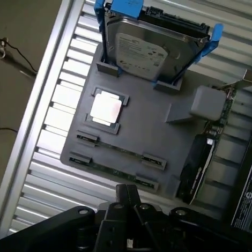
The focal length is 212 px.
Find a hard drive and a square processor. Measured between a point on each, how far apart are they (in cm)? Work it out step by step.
Hard drive: at (145, 45), depth ≈ 22.7 cm
Square processor: at (105, 107), depth ≈ 32.8 cm
Difference in the image plane ≈ 7.2 cm
Depth difference = 32.8 − 22.7 = 10.1 cm
Straight-line distance = √(difference in the image plane² + depth difference²) = √(7.2² + 10.1²) = 12.4 cm
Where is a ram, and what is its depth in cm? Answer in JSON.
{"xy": [120, 149], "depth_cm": 33.8}
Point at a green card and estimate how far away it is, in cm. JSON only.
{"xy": [201, 161], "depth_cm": 26.4}
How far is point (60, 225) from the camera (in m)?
0.091
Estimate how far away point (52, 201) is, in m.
0.355
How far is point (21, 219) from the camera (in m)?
0.359
